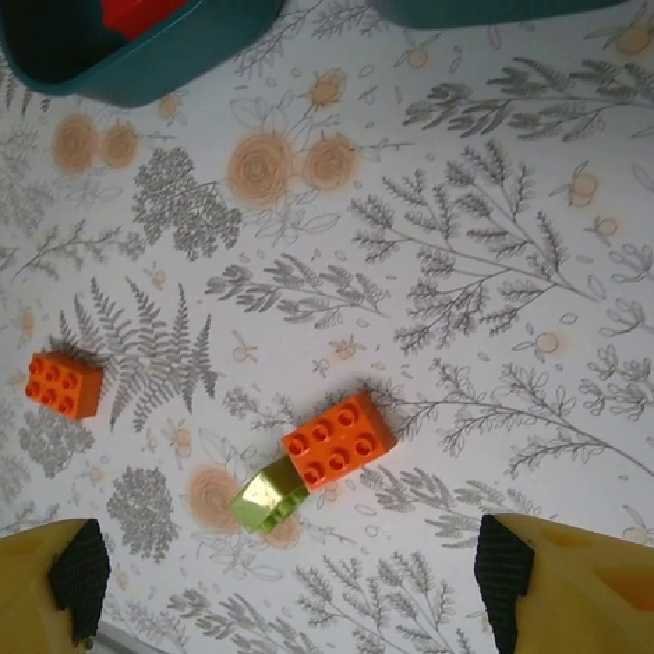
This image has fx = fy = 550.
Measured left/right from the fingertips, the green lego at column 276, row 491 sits 0.005m to the left.
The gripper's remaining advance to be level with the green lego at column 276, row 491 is 0.144m.
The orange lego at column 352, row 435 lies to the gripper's right.
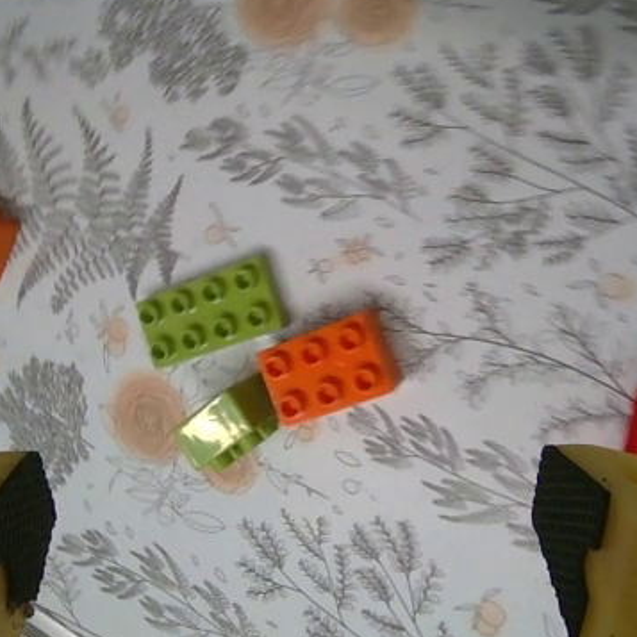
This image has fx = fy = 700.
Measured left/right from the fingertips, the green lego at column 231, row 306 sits 0.023m to the left.
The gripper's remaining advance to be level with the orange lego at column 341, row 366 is 0.146m.
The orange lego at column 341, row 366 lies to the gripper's right.
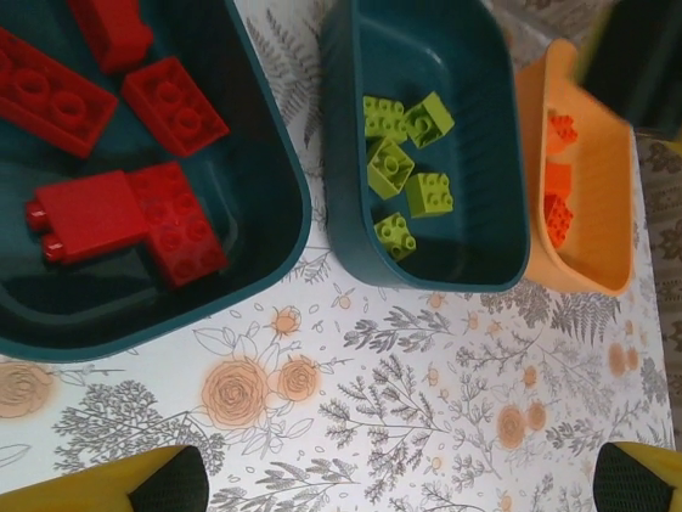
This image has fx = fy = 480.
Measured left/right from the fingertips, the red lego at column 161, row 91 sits 0.129m to the left.
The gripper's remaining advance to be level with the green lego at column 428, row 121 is 0.330m.
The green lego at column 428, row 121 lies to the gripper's right.
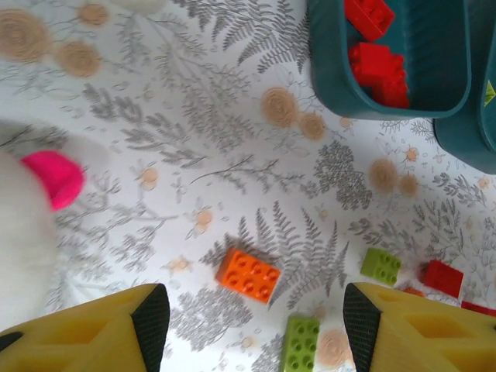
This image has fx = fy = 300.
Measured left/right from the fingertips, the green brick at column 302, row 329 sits 0.047m to the right.
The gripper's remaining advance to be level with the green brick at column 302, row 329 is 0.129m.
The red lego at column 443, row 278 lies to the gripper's right.
